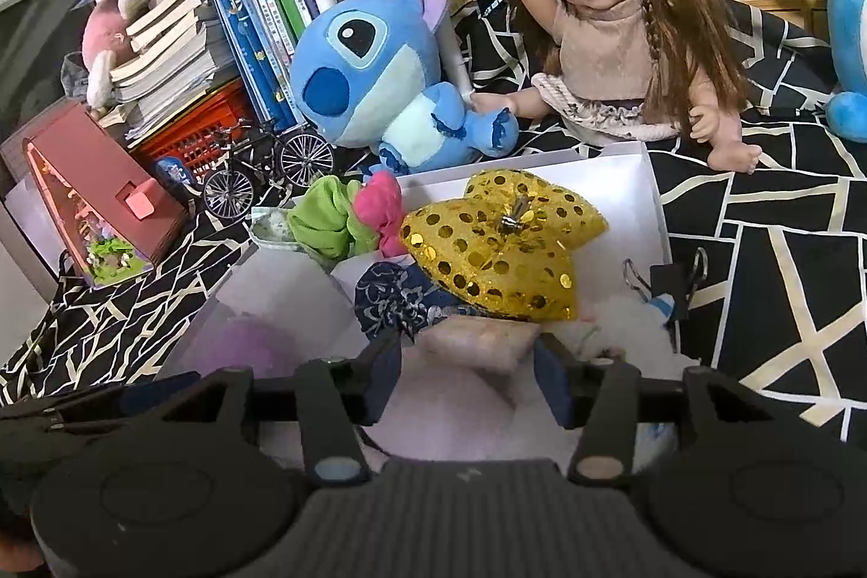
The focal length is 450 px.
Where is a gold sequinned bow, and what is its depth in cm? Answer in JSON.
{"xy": [497, 246], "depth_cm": 18.7}
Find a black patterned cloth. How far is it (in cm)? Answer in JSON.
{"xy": [825, 303], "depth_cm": 17.4}
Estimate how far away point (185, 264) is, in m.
0.442
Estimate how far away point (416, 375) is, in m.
0.174
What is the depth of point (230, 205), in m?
0.487
